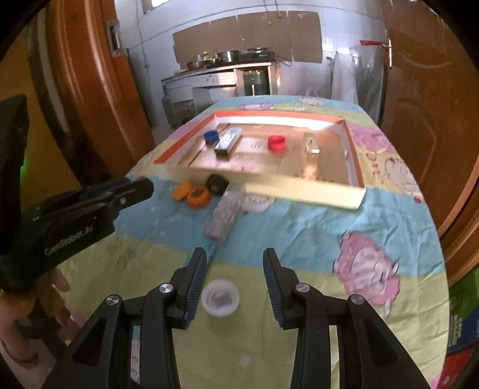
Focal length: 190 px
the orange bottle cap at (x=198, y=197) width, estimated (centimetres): 3.1
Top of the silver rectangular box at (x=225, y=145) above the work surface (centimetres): 2.1
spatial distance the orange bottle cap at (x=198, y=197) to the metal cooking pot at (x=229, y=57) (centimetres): 182.1
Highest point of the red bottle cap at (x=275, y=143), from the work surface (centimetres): 1.9
